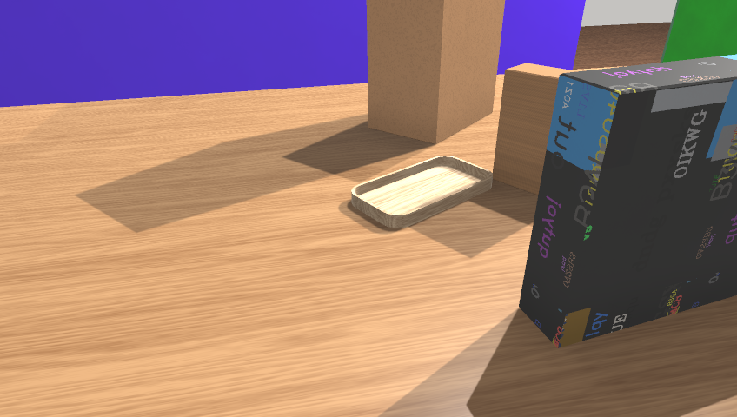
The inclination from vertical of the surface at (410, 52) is 0°.
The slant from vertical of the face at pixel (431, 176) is 90°.
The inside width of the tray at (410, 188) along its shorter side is 54 mm.
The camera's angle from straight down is 61°.
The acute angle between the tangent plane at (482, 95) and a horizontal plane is 90°.
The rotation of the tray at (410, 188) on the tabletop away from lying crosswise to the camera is 38°.
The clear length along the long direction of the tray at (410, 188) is 105 mm.
